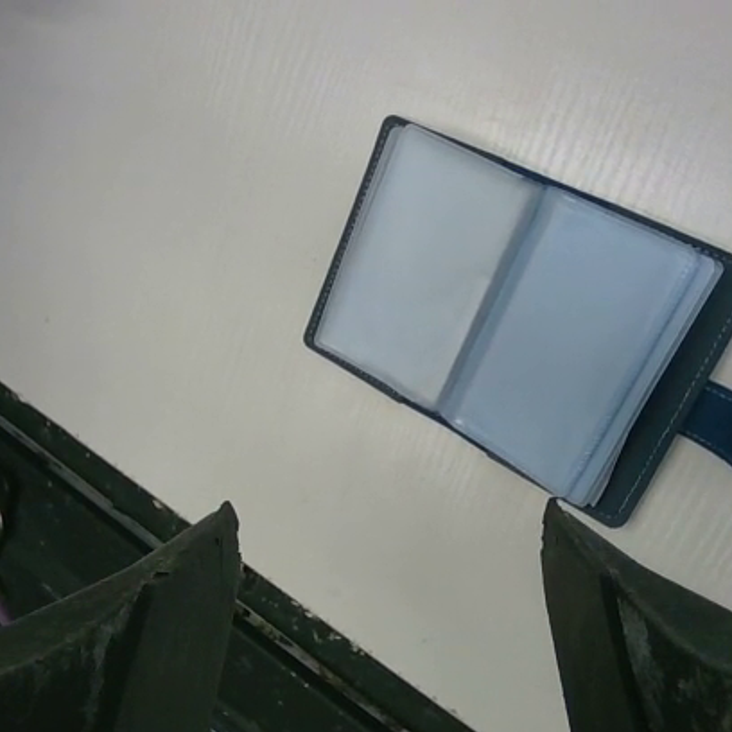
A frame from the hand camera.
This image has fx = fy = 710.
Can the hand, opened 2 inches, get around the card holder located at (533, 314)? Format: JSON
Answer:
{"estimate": false}
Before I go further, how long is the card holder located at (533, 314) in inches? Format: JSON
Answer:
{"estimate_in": 6.1}
